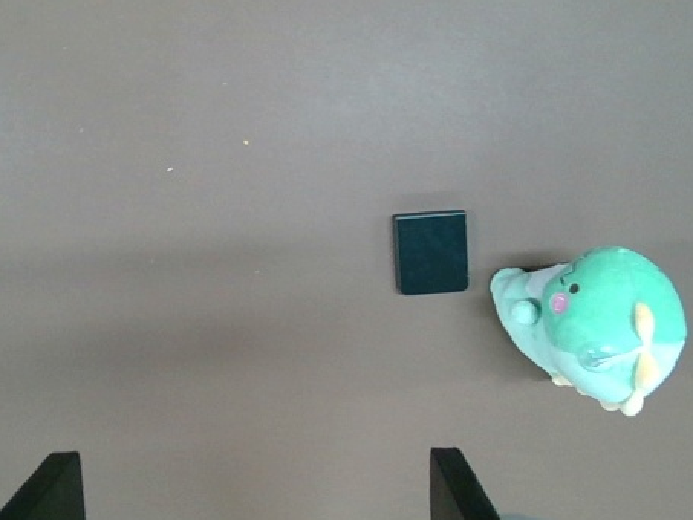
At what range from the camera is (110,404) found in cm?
62.8

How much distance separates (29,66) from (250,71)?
22.2cm

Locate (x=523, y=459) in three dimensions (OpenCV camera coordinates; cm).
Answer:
(19.1, 21.6, 66.2)

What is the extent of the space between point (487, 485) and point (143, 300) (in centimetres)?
42.3

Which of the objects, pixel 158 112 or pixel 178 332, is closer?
pixel 158 112

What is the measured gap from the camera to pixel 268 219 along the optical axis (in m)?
0.60

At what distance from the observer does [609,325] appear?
46.4 cm

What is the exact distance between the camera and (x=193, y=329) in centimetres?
61.8

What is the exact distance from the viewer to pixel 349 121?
588 mm

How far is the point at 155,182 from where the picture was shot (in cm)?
58.8

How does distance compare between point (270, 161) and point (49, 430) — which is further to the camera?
point (49, 430)

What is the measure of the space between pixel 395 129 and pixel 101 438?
0.46 m

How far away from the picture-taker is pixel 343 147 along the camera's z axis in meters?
0.59

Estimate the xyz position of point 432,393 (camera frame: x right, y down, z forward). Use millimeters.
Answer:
(90, 142, 643)

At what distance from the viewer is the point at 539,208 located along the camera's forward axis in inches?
24.14

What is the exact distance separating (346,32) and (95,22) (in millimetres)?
247

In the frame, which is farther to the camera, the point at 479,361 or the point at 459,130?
the point at 479,361

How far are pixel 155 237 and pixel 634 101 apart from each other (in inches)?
19.55

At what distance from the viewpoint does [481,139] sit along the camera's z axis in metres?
0.60

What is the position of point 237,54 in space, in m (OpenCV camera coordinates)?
(-0.107, -0.202, 0.570)

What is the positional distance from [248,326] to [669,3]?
519 mm
